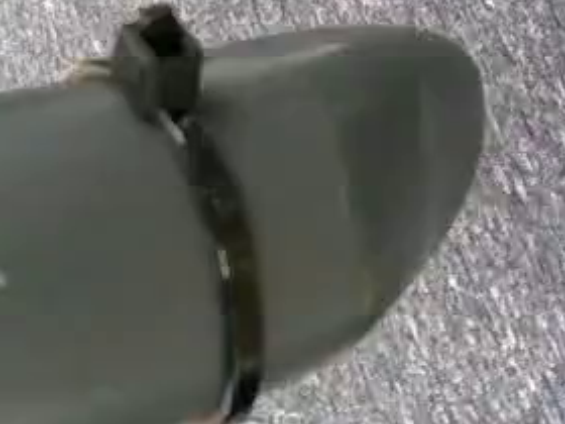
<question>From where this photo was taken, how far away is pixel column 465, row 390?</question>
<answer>69.5 cm</answer>
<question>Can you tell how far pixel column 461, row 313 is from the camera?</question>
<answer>69.0 cm</answer>
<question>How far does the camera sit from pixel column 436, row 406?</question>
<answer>70.9 cm</answer>
